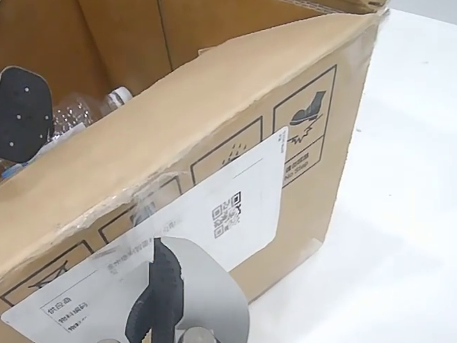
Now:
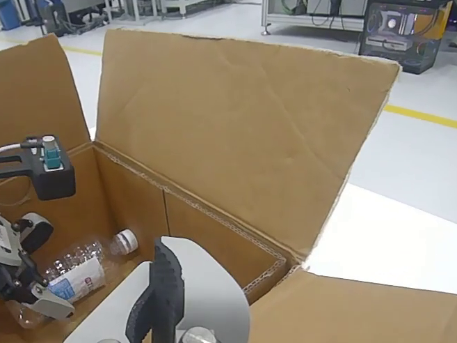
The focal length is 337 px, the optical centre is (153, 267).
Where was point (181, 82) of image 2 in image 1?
out of view
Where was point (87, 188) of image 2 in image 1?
[62, 30]
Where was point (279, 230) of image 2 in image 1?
out of view
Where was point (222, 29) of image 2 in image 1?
out of view
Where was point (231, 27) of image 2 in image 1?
out of view
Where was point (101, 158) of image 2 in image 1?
out of view
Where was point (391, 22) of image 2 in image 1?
out of view
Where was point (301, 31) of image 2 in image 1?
out of view
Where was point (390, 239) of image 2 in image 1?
out of view
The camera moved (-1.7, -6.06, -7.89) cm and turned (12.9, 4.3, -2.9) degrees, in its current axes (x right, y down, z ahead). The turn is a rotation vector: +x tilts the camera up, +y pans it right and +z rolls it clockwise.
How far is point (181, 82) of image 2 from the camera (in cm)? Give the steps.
Match in image 1: out of view, so can't triangulate
Estimated depth: about 28.1 cm
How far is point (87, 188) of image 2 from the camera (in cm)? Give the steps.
Match in image 1: (62, 30)
Lens distortion: too large to triangulate
Estimated depth: about 43.2 cm
